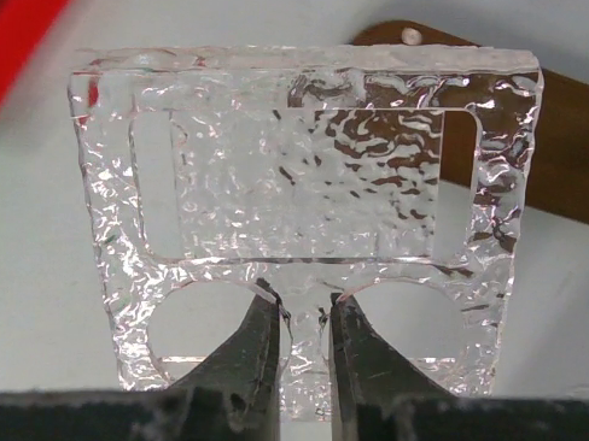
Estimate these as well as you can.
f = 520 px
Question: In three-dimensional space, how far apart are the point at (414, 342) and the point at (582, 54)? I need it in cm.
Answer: 27

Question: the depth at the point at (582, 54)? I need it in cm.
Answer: 41

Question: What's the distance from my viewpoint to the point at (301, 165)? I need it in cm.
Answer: 12

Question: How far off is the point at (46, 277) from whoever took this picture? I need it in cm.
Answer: 38

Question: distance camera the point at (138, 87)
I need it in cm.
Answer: 11

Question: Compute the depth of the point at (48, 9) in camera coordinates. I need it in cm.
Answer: 34

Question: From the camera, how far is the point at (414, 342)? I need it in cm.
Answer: 42

